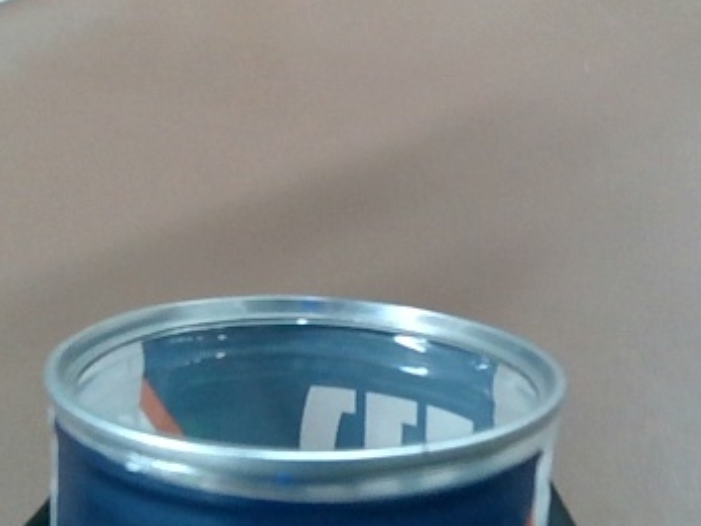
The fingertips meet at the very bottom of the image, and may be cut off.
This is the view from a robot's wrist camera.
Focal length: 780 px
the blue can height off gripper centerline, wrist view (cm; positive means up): 3.9
